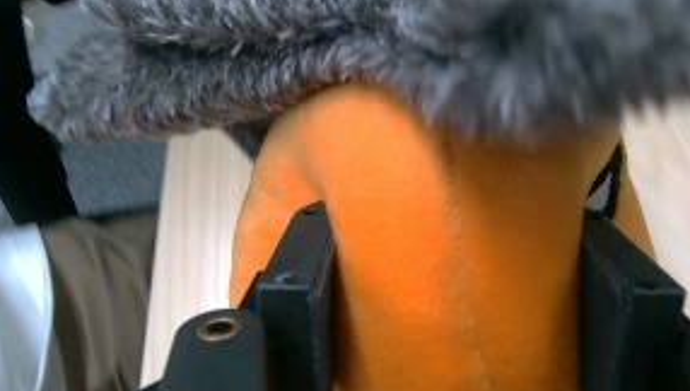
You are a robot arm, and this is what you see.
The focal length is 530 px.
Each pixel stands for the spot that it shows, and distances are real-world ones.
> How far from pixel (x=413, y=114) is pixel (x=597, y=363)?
About 46 millimetres.
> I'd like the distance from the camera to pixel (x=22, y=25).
About 388 millimetres.
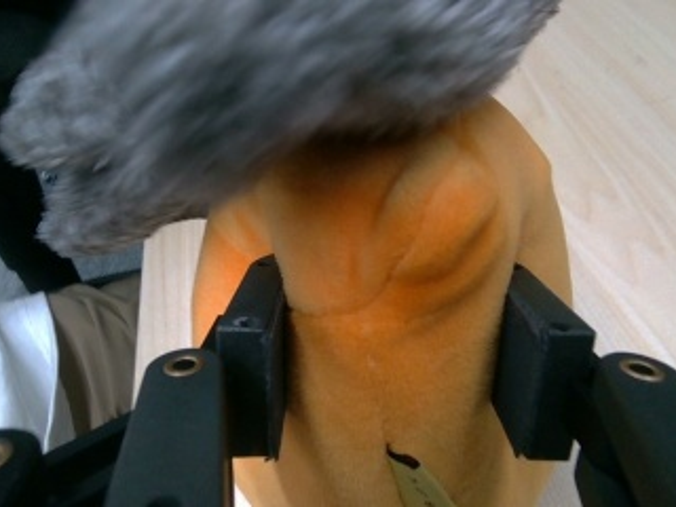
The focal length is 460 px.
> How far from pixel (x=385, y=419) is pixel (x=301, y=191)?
About 42 millimetres.
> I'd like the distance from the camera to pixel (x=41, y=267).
About 475 millimetres.
